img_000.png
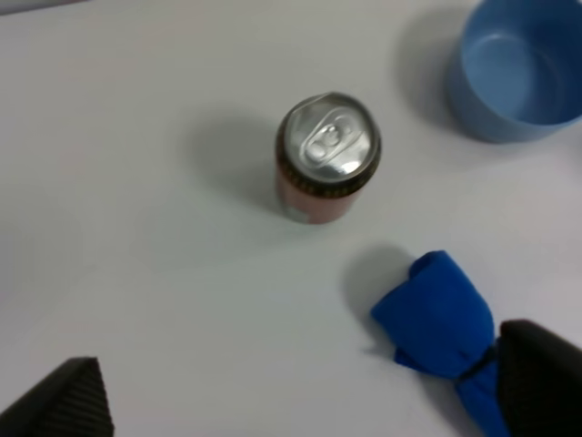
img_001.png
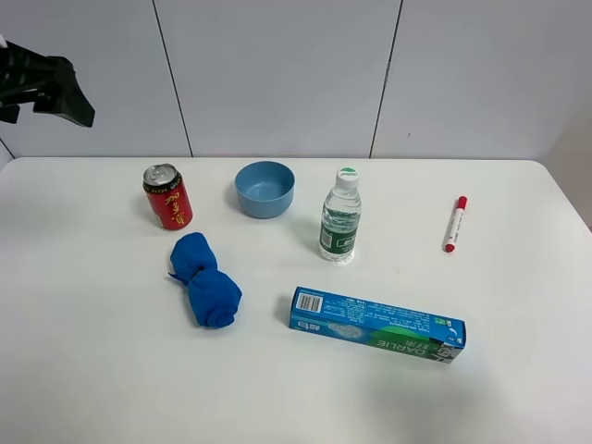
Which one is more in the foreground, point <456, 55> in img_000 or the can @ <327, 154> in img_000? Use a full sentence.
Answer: Of point <456, 55> in img_000 and the can @ <327, 154> in img_000, the camera is closer to the can @ <327, 154> in img_000.
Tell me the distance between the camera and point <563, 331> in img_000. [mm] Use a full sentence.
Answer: The z-distance from the camera to point <563, 331> in img_000 is 409 millimeters.
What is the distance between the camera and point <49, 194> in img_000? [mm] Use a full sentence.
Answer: As far as I can tell, point <49, 194> in img_000 is 411 millimeters from the camera.
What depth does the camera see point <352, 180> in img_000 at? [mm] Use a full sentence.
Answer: In camera coordinates, point <352, 180> in img_000 has a depth of 316 millimeters.
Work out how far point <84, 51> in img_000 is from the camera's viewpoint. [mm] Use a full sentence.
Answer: Point <84, 51> in img_000 lies at roughly 439 millimeters from the camera.
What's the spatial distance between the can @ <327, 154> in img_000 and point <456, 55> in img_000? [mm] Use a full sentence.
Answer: The distance separating the can @ <327, 154> in img_000 and point <456, 55> in img_000 is roughly 166 millimeters.
